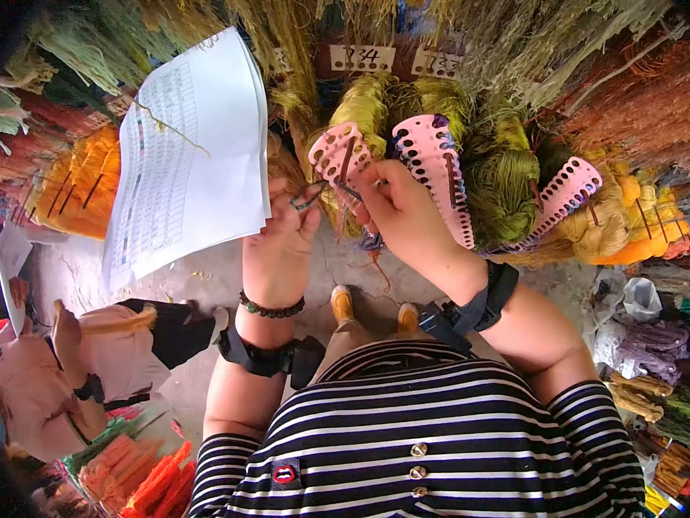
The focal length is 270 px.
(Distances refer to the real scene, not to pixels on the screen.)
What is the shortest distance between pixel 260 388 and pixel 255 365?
39mm

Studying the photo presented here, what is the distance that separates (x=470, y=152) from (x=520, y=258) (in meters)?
0.384

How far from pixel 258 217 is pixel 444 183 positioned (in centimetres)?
23.2

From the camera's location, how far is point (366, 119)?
0.811 feet

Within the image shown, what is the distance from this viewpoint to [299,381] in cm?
29.1

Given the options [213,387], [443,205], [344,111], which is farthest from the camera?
[443,205]

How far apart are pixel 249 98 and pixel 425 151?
21.4cm

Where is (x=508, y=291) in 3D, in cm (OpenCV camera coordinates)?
(16.1, 3.2, 22.5)

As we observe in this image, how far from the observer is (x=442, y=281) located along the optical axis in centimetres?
24.8

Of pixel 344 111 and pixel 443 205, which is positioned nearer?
pixel 344 111

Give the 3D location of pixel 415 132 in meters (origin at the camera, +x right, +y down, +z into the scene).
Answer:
(0.070, -0.129, 0.241)

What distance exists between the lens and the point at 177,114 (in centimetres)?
24.9

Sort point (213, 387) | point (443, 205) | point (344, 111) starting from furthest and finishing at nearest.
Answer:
point (443, 205)
point (213, 387)
point (344, 111)

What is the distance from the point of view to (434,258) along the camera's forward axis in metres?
0.242

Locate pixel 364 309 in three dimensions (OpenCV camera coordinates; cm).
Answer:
(9.4, 25.1, 130.2)

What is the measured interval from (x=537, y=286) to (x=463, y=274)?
1495mm

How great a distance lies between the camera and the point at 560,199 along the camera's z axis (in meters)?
0.296

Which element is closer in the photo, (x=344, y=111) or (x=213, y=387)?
(x=344, y=111)

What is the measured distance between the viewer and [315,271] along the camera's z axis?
1289mm

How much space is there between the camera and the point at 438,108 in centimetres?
26.6

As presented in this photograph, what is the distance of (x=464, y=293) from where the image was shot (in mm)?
243

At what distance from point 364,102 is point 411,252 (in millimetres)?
166
